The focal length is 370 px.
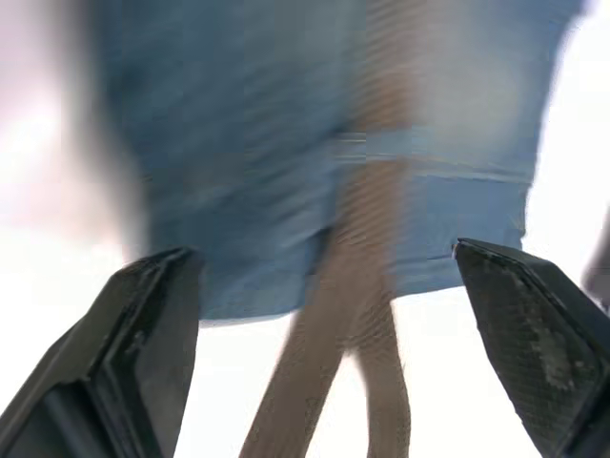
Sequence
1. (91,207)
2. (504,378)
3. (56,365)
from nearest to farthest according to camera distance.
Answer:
(56,365) → (504,378) → (91,207)

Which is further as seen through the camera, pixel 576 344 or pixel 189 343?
pixel 189 343

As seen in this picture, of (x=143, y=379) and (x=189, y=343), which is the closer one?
(x=143, y=379)

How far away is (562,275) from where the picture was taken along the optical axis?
0.069 meters

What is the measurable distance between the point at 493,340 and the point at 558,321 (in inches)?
0.97

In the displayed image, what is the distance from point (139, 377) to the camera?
0.060 metres

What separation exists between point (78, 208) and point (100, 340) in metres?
0.091

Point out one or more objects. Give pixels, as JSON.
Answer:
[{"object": "strap", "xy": [367, 239]}]

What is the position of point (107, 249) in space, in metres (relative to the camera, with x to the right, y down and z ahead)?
(-0.074, 0.009, 0.137)

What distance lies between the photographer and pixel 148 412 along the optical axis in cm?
6.3

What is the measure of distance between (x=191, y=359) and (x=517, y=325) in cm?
7.2

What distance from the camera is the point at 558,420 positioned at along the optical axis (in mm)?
64

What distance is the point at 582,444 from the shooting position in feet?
0.197

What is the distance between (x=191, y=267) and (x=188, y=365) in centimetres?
2.3

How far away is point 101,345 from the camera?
0.057 m

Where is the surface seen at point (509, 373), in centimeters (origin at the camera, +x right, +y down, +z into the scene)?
(4.3, 3.1, 7.8)

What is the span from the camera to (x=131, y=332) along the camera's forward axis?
2.37 inches

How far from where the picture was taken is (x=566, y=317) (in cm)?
6.0
